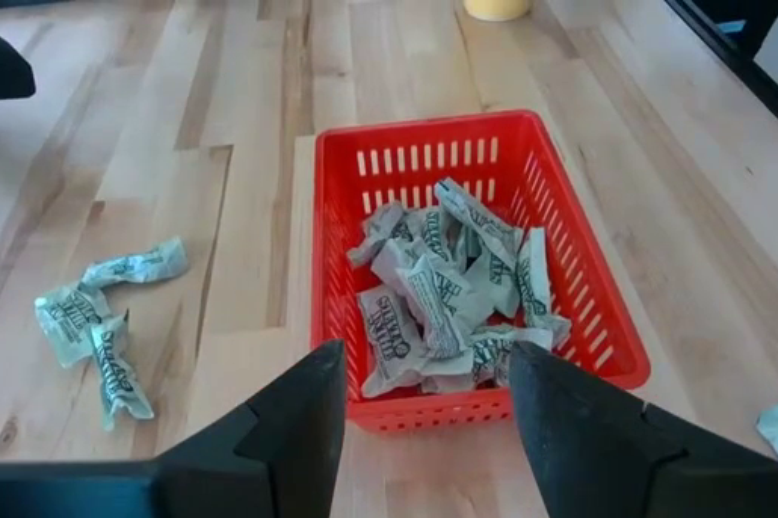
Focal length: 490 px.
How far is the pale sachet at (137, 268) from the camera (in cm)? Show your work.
Actual span ≈ 5.2 cm
Opposite edges: (88, 285), (184, 253)
Span in the image = √((184 - 88)² + (285 - 253)²) = 101 px
Depth = focal length × actual span / span in the image = 490 × 5.2 / 101 = 25.2 cm
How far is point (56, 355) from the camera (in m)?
0.240
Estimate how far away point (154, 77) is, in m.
0.410
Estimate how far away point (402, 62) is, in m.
0.398
